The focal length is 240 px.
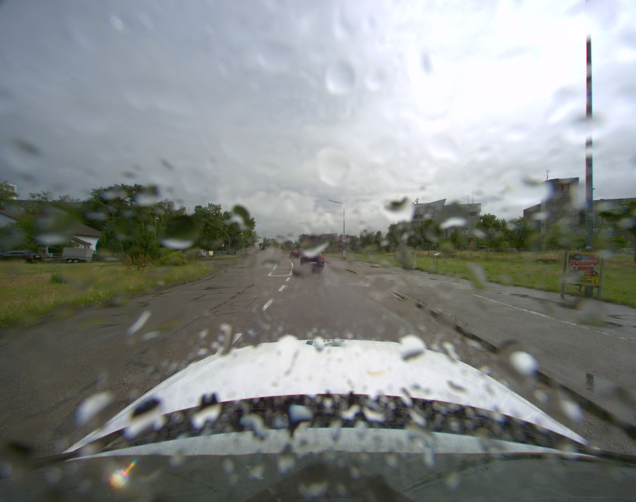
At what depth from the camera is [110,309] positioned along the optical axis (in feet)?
22.9

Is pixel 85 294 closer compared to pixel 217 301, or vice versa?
pixel 217 301

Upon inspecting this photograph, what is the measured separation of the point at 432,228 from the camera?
127 ft

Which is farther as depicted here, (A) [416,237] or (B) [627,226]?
(A) [416,237]

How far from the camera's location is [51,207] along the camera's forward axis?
7193cm

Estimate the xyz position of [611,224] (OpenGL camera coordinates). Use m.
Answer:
(20.66, 1.80, -17.04)

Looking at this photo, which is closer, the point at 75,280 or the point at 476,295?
the point at 476,295

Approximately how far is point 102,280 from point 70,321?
4765 millimetres

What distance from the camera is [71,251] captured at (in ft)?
105

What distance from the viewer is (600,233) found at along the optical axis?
39988 millimetres

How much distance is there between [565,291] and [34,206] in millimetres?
118917

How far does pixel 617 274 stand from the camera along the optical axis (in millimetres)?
11626

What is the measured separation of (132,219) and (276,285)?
7537cm

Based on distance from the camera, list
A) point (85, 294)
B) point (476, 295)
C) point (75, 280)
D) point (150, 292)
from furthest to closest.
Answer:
point (75, 280) > point (150, 292) > point (85, 294) > point (476, 295)

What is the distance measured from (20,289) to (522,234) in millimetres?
51769

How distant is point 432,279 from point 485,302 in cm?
499

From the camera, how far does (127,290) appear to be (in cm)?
866

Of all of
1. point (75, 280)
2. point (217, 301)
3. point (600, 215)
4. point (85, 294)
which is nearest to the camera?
point (217, 301)

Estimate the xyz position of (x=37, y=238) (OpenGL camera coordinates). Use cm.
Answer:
(-4158, 153, -3468)

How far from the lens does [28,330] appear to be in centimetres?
527

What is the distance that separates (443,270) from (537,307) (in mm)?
8237

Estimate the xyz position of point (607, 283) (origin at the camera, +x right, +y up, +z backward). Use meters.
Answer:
(10.08, -1.18, -8.40)

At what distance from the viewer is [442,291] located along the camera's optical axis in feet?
25.1
